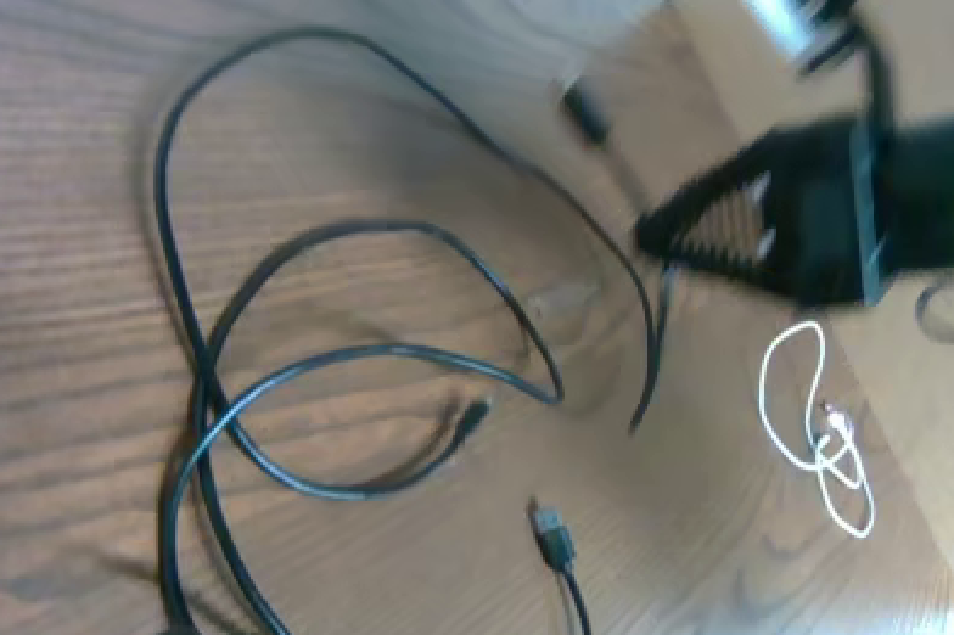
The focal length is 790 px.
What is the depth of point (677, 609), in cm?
48.6
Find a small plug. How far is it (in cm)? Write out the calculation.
Pixel: (551, 531)
Edges: (542, 506), (566, 570)
Span in the image = √((566 - 542)² + (570 - 506)²) = 68 px
Actual span ≈ 3.5 cm
Depth = focal length · actual span / span in the image = 790 · 3.5 / 68 = 40.7 cm
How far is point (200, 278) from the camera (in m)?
0.317
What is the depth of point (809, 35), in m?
0.277
